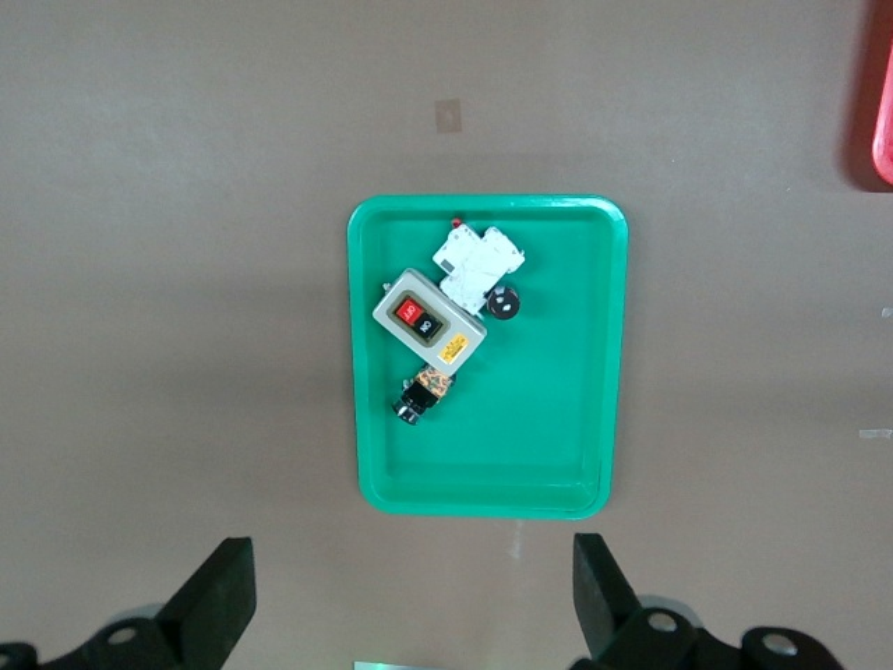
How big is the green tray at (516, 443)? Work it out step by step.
True size ≈ 33.1 cm
Opposite edges: (487, 196), (487, 515)
Size in pixels = 515 - 196 = 319 px
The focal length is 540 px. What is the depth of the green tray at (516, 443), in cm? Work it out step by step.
Depth = focal length · true size / size in pixels = 540 · 33.1 / 319 = 56.0 cm
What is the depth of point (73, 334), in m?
0.590
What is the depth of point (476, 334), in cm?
50.9
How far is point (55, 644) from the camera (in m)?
0.690
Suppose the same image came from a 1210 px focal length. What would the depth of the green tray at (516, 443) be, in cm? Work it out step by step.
Depth = focal length · true size / size in pixels = 1210 · 33.1 / 319 = 125.6 cm
